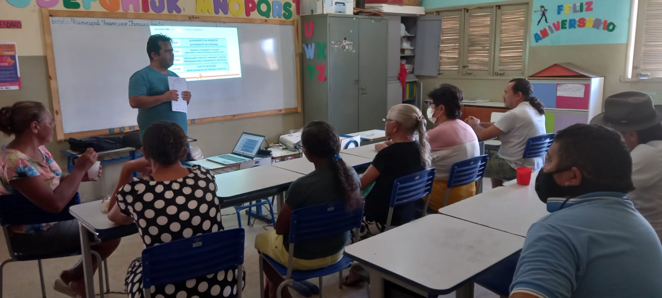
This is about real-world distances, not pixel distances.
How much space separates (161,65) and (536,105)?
2.85 metres

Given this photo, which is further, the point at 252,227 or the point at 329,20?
the point at 329,20

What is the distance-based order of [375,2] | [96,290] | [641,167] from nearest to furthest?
[641,167], [96,290], [375,2]

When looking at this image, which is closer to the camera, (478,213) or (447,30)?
(478,213)

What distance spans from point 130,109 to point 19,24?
3.76ft

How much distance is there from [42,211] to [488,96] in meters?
5.72

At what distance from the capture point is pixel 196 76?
502cm

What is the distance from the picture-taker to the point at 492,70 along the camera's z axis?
6.51m

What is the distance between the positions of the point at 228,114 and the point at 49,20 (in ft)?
6.54

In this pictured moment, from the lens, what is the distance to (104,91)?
447 centimetres

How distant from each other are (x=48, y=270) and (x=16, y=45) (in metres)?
2.05

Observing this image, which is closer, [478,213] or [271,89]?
[478,213]

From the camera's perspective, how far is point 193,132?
17.1 ft

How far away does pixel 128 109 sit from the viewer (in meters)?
4.66

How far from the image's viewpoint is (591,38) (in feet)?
17.9

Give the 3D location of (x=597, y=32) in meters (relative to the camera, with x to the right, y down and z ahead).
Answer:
(3.06, -1.34, 5.40)

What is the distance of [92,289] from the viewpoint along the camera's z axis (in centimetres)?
224

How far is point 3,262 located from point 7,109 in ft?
2.48

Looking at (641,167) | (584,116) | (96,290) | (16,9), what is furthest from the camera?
(584,116)

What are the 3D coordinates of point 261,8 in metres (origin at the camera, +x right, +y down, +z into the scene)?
(-0.82, -1.66, 5.55)

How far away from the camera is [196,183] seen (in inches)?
70.3

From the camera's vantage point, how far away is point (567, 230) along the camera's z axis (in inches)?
40.4

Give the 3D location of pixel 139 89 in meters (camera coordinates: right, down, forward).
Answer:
(-1.33, -0.41, 3.27)
